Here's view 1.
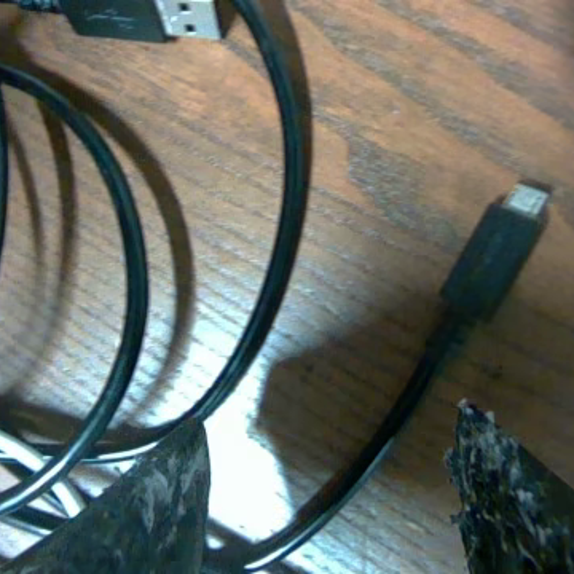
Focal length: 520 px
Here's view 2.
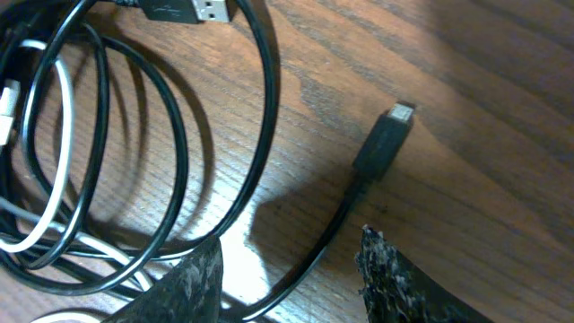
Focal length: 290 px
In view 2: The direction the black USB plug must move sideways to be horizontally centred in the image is left.
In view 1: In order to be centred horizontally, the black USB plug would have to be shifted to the left.
